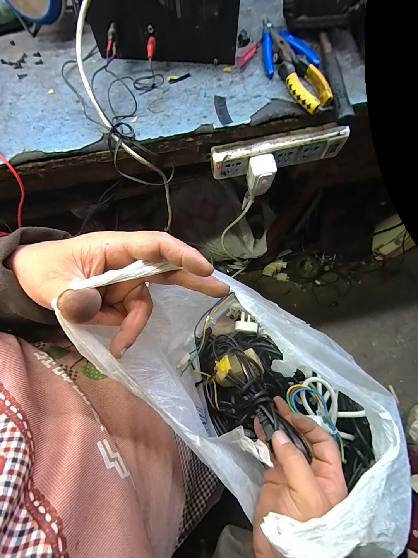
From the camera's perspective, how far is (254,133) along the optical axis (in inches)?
14.07

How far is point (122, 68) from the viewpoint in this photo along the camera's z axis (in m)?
0.37

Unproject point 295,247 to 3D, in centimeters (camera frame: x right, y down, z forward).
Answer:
(38.7, -13.9, 108.8)

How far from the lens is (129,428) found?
239 mm

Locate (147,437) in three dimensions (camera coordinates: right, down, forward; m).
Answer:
(-0.062, 0.161, 0.247)

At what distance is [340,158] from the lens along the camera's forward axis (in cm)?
49.5

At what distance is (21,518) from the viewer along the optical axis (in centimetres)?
14.2

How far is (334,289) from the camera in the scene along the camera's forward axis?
1.10 meters

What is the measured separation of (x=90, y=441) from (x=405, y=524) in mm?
310

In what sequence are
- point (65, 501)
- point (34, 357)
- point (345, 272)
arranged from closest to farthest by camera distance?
point (65, 501), point (34, 357), point (345, 272)

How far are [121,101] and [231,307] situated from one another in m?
0.38

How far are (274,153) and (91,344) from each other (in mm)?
365

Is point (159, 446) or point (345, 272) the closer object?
point (159, 446)

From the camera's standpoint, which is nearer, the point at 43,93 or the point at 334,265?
the point at 43,93

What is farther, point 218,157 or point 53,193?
point 53,193

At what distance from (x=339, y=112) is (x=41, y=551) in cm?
48.8

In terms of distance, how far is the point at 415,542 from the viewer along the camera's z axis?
1.866 feet

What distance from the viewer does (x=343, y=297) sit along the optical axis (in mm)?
1083

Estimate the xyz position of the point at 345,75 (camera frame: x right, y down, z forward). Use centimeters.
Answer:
(20.4, -30.3, 36.4)

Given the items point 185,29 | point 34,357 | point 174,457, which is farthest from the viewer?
point 185,29

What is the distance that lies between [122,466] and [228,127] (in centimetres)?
40.3

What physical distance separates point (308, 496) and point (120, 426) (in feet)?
0.60

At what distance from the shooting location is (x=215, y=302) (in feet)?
1.37
